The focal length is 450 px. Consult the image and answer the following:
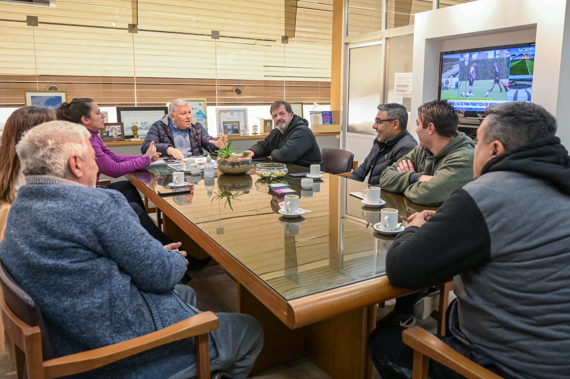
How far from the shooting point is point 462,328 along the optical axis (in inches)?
55.9

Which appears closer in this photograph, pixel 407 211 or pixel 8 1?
pixel 407 211

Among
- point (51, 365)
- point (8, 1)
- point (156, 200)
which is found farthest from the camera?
point (8, 1)

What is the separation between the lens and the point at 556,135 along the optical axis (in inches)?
157

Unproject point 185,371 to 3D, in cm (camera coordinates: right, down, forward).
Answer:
(-32, 59, 145)

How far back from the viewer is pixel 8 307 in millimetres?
1281

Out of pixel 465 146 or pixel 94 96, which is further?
pixel 94 96

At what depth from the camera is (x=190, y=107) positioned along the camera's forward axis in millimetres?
6000

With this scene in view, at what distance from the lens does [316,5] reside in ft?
22.4

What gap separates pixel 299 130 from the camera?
4027mm

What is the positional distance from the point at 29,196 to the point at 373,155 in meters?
2.75

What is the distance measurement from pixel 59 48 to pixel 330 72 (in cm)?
387

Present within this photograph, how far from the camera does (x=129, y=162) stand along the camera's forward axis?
11.4 ft

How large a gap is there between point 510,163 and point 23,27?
5.91m

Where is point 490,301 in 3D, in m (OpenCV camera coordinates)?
(0.60, 0.32, 1.30)

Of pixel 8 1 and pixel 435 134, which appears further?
pixel 8 1

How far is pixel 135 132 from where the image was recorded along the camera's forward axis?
579 cm

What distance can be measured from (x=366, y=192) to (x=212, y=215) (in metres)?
0.79

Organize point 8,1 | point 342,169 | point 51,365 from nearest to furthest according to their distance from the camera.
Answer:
point 51,365 → point 342,169 → point 8,1

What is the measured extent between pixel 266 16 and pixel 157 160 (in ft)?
11.9

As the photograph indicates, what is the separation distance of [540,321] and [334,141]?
19.4 feet

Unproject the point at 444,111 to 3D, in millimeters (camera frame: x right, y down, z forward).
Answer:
(875, -429, 2471)

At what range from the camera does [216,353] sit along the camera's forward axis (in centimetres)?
152
